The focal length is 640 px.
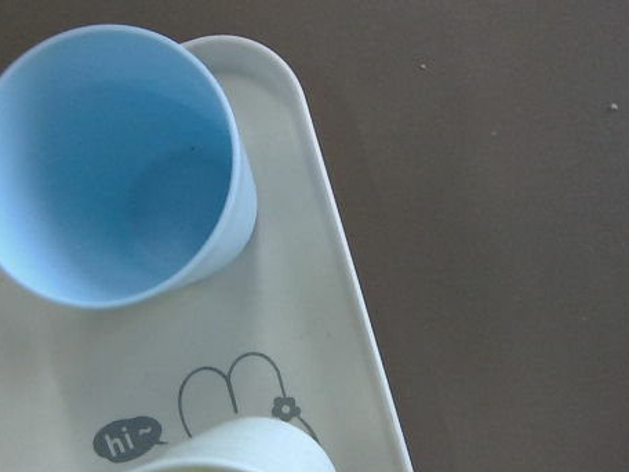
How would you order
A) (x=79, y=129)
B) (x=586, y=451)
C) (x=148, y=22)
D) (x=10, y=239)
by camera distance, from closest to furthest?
1. (x=10, y=239)
2. (x=79, y=129)
3. (x=586, y=451)
4. (x=148, y=22)

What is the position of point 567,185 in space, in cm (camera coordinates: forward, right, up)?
(24.2, 9.5, 1.9)

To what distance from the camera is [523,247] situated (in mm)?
241

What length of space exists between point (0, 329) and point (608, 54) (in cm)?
26.2

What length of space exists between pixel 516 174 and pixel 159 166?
0.455 feet

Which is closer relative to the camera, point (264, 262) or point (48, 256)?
point (48, 256)

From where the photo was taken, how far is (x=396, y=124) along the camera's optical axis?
0.25 meters

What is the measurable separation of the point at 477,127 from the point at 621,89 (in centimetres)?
5.5

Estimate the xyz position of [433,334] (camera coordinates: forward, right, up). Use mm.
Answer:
(241, 45, -37)

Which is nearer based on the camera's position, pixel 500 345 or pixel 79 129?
pixel 79 129

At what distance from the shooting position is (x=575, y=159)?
9.56 inches

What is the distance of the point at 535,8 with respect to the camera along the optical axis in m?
0.25

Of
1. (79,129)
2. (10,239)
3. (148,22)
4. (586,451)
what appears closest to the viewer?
(10,239)

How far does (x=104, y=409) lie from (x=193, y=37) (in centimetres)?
15.3

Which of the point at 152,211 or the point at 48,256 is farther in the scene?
the point at 152,211

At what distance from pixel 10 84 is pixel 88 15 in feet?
0.35

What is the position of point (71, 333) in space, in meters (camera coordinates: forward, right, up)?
(0.253, -0.097, -0.039)

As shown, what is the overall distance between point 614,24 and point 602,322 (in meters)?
0.11

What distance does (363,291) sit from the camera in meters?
0.24

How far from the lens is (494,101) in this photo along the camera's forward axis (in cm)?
24.8

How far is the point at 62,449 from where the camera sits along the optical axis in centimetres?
24.8

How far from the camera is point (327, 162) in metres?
0.25

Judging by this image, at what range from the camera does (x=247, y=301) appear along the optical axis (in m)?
0.25
